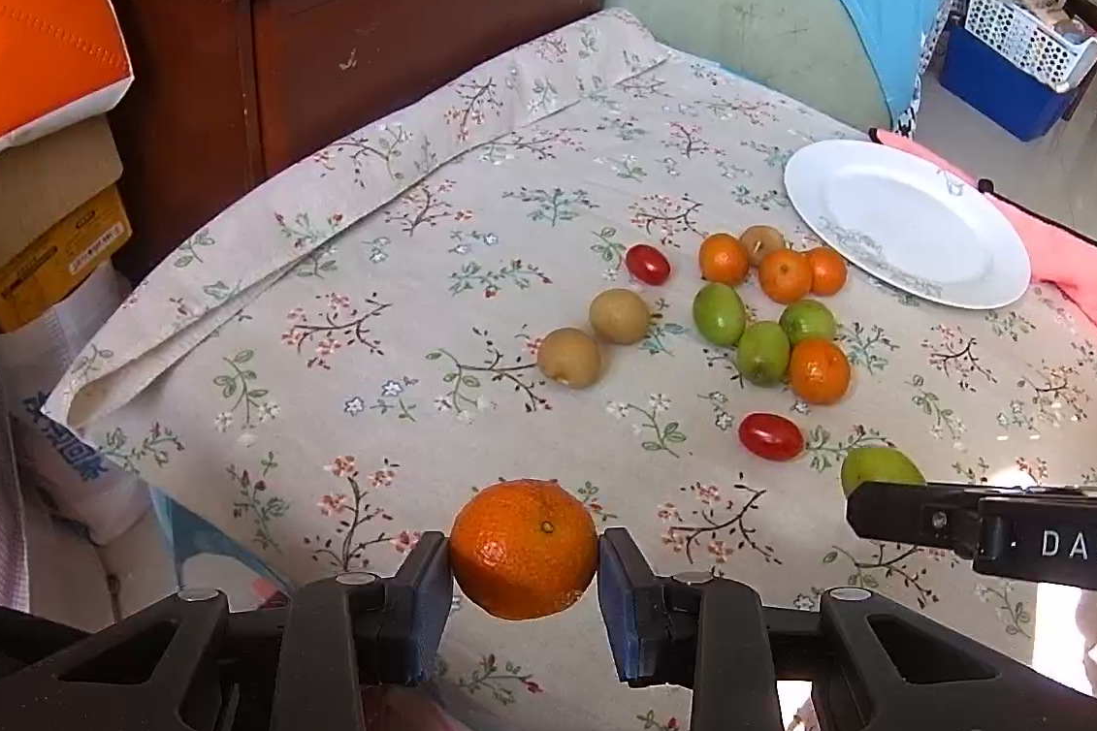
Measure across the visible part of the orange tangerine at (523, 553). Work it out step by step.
Real size ~ 2.9 cm
Opposite edges: (523, 480), (523, 620)
Size in the image = 620 - 480 = 140 px
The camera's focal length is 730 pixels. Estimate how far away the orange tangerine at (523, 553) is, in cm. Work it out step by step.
Depth = focal length * real size / size in the image = 730 * 2.9 / 140 = 15.1 cm
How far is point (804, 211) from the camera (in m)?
0.475
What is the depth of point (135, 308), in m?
0.325
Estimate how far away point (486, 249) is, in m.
0.417
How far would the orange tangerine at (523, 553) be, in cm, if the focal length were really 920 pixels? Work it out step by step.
Depth = focal length * real size / size in the image = 920 * 2.9 / 140 = 19.1 cm
